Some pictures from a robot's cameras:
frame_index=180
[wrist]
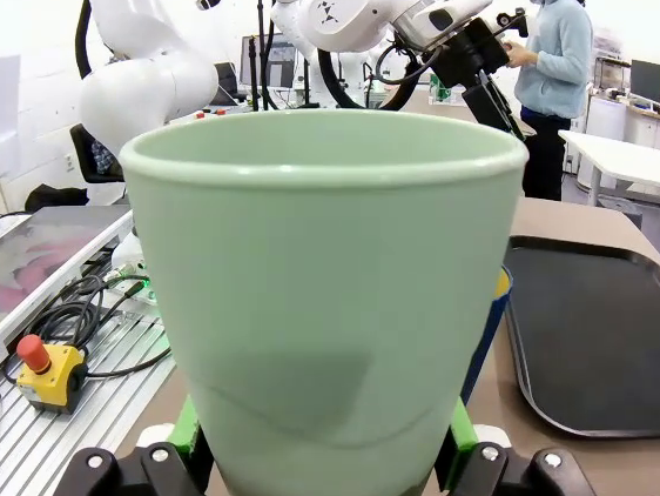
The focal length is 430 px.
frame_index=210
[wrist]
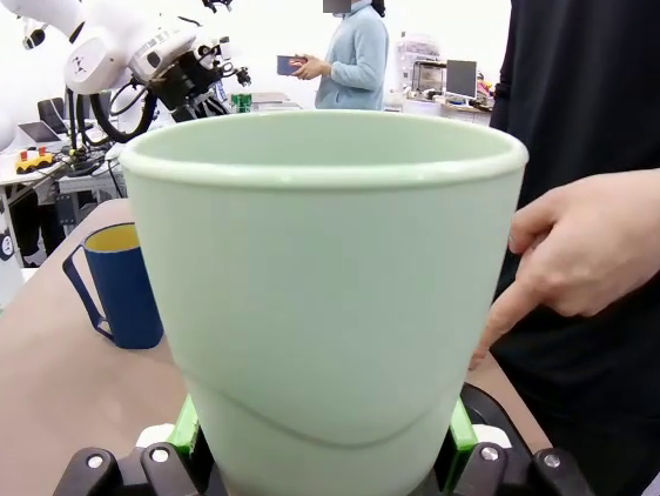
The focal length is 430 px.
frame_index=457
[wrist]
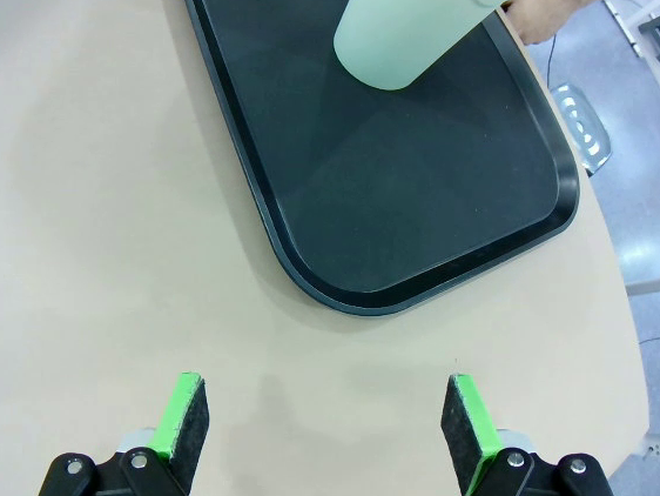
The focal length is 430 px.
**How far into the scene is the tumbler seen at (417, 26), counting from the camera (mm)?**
Around 209 millimetres

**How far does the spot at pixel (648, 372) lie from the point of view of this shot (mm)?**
Around 1393 millimetres

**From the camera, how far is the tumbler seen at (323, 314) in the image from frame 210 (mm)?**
Around 59 millimetres

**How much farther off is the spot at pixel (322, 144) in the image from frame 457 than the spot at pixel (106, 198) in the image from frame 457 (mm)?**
Around 42 millimetres

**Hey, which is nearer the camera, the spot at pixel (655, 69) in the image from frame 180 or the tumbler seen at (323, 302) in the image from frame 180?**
The tumbler seen at (323, 302) in the image from frame 180

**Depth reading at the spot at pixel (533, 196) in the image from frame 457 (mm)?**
Around 305 millimetres

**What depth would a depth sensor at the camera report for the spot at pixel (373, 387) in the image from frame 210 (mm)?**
Around 68 millimetres

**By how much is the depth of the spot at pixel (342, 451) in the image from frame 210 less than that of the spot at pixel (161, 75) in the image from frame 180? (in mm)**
473 millimetres

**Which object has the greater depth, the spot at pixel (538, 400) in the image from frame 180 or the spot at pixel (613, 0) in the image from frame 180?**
The spot at pixel (613, 0) in the image from frame 180

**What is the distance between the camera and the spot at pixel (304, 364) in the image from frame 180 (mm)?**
Around 65 millimetres

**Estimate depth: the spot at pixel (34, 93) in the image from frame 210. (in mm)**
Around 2950 millimetres

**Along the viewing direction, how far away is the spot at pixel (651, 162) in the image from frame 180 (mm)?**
Around 1105 millimetres

